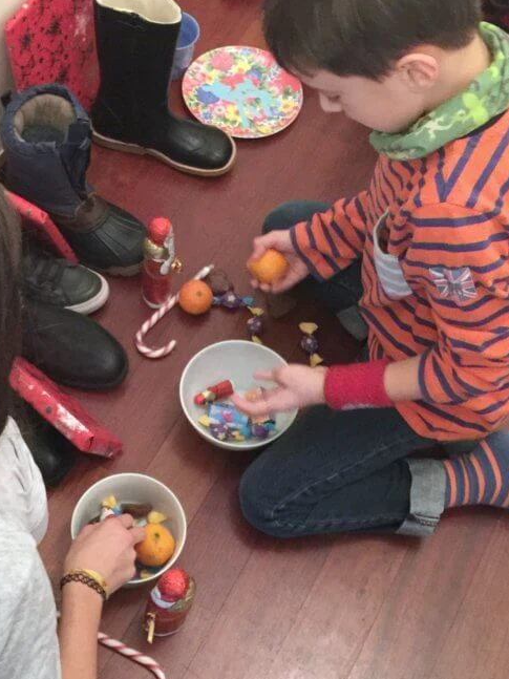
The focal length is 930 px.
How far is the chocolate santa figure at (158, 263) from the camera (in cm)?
143.5
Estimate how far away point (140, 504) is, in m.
1.240
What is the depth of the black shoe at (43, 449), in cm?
129.2
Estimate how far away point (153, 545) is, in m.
1.191
